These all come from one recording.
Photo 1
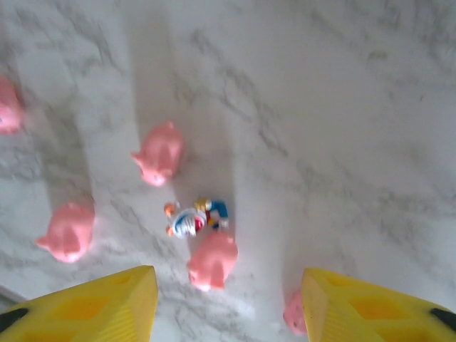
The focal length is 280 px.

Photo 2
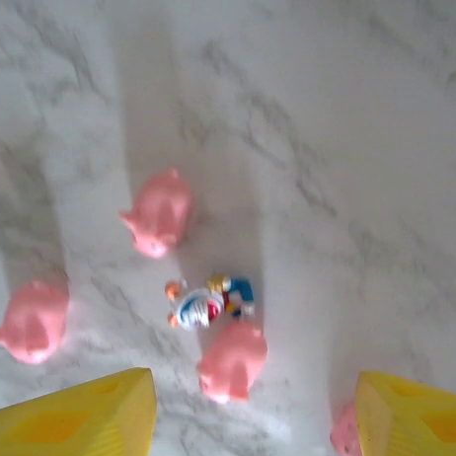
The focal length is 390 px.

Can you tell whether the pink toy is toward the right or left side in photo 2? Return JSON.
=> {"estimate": "left"}
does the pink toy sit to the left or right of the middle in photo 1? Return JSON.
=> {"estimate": "left"}
